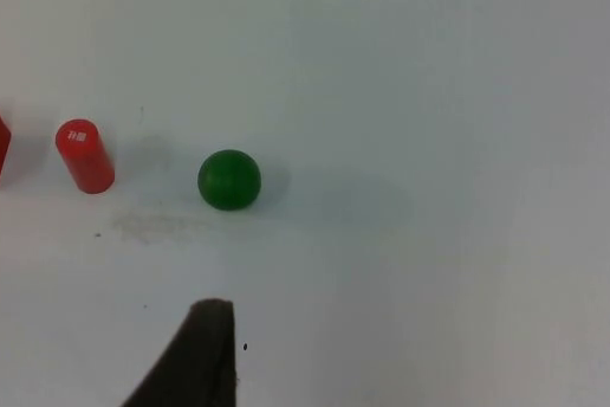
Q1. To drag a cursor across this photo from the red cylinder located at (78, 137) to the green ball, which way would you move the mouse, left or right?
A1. right

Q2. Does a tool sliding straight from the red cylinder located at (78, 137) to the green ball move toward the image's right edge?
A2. yes

